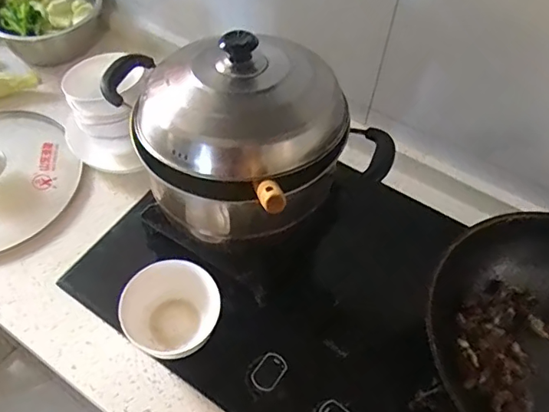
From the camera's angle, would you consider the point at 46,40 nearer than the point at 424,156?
No

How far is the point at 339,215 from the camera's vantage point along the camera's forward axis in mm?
843

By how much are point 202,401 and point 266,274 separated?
235mm

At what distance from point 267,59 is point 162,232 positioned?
0.303 meters

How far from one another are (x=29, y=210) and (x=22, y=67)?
0.389m

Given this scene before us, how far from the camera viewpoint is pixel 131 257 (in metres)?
0.775

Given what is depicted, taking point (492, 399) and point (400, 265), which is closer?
point (492, 399)

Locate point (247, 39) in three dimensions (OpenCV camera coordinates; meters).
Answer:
(-0.030, -0.184, 0.564)

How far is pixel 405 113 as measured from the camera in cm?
84.2

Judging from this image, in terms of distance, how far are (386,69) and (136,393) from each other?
0.601m

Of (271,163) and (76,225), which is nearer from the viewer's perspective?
(271,163)

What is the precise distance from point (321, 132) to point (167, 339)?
1.219 ft

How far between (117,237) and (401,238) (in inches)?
18.32

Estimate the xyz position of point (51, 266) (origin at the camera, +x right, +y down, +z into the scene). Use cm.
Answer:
(-34.2, 9.3, 76.6)

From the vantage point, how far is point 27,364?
1.534 metres

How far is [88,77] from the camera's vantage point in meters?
0.838

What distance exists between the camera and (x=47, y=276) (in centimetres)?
76.0

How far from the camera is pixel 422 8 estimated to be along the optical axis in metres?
0.729

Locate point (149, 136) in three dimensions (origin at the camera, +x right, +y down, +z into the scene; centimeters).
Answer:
(-15.2, -8.4, 61.3)

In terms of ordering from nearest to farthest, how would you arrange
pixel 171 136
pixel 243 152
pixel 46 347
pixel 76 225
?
pixel 243 152
pixel 171 136
pixel 46 347
pixel 76 225

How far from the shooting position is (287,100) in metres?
0.554

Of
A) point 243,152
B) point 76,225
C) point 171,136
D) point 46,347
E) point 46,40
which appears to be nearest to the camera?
point 243,152

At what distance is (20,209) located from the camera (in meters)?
0.833
